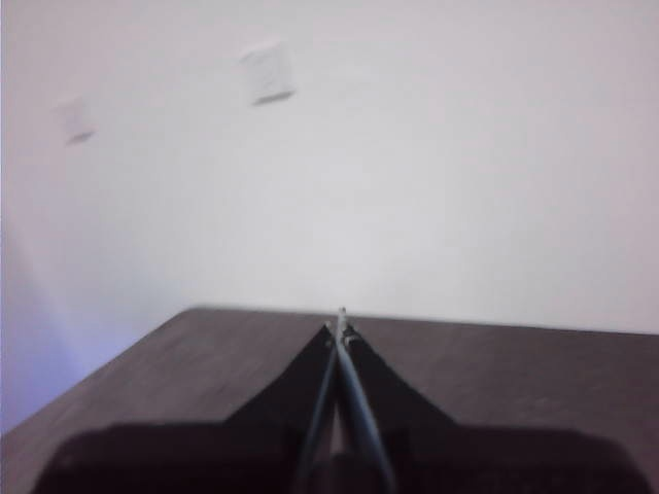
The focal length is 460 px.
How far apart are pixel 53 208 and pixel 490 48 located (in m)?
1.177

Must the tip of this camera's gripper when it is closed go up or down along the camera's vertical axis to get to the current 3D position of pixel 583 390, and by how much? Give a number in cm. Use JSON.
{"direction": "down", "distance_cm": 17.4}

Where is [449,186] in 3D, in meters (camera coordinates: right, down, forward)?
(0.189, -0.100, 0.788)

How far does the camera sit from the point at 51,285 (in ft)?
4.702

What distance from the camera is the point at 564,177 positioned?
70.4 centimetres

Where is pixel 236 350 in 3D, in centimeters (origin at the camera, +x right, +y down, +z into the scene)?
(-20.4, 21.0, 93.1)

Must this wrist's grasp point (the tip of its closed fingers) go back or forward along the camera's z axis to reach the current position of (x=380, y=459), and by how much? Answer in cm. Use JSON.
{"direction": "back", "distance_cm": 5.9}

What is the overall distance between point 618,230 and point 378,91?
1.409 ft

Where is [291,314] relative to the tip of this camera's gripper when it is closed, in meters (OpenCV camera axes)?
(-0.102, 0.127, 0.898)

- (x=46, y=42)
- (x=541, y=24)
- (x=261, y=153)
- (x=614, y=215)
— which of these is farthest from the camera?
(x=46, y=42)

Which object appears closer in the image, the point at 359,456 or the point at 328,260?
the point at 359,456

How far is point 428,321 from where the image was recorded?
0.892 metres

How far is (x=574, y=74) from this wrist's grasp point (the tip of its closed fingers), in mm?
662

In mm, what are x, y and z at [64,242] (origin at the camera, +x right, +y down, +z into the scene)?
(-771, -9, 1316)

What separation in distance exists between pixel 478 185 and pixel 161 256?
2.623 feet

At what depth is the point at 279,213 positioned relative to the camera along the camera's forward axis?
0.967 meters

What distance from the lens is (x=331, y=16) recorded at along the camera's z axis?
753mm

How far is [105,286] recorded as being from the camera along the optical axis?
1.319m

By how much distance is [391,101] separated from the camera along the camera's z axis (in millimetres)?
769

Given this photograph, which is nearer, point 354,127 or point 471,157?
point 471,157

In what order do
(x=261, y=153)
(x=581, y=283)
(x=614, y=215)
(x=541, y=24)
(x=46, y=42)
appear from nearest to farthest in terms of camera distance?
(x=541, y=24) → (x=614, y=215) → (x=581, y=283) → (x=261, y=153) → (x=46, y=42)

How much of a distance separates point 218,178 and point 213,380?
1.368 ft

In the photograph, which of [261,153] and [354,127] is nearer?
[354,127]

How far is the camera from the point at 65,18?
0.981m

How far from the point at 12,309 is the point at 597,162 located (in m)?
1.582

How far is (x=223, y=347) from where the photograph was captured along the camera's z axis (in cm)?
95.4

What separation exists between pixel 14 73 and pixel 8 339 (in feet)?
2.587
